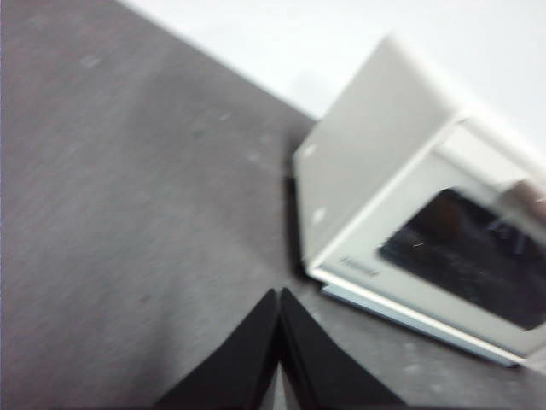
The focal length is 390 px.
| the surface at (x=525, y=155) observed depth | 27.6 centimetres |
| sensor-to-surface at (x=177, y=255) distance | 31.2 centimetres |
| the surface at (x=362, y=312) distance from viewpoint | 39.6 centimetres |
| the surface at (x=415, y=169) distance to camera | 28.3 centimetres |
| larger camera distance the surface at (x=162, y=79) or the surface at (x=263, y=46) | the surface at (x=263, y=46) |
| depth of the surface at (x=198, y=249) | 33.0 centimetres |
